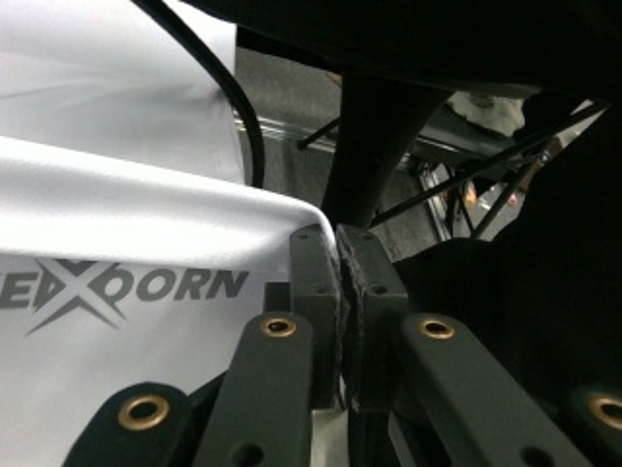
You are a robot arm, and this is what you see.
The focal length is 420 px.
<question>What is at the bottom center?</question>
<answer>A dark gripper</answer>
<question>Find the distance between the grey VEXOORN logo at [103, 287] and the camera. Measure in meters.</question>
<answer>About 0.174 metres.</answer>
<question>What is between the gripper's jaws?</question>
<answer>The edge of the white fabric</answer>
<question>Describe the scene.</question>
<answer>A dark two-jawed gripper with brass-colored rings at its joints is holding the edge of a white, shiny fabric with grey lettering on it. A black cable curves over the upper left, and dark poles and a grey floor are visible behind.</answer>
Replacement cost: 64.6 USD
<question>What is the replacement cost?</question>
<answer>The replacement cost is 64.6 USD.</answer>
